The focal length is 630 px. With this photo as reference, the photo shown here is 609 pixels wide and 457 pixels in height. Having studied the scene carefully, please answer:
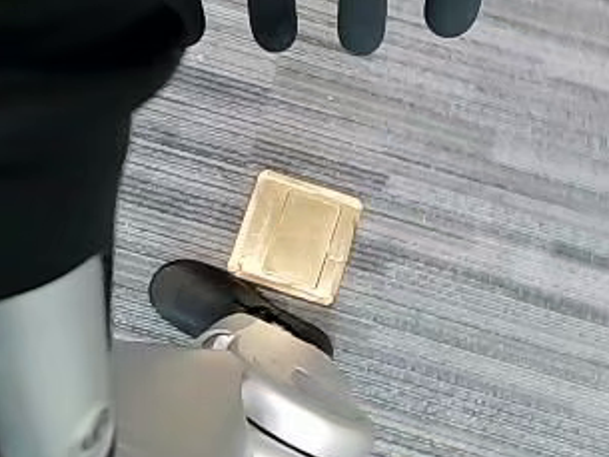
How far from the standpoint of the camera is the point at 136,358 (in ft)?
0.601

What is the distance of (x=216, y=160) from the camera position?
1.973ft

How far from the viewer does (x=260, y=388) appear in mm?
311

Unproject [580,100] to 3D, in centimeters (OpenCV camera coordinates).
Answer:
(27.2, -12.7, 61.4)

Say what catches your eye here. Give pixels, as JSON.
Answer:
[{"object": "brass floor plate", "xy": [294, 238]}]

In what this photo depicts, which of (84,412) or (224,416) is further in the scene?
(224,416)

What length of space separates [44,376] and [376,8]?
0.140 meters

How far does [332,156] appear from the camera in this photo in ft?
1.981

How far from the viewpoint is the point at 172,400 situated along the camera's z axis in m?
0.169

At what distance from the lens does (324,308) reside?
23.76 inches

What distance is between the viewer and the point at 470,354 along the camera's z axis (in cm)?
60.5

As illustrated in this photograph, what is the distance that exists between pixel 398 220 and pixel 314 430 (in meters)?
0.327

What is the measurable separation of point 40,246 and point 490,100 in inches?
23.70

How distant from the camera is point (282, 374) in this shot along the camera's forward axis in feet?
1.113

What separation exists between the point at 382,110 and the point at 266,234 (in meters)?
0.165

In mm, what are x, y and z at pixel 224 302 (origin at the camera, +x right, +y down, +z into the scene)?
(-72, 66, 567)

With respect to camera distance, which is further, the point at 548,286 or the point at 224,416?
the point at 548,286

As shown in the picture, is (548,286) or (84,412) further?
(548,286)
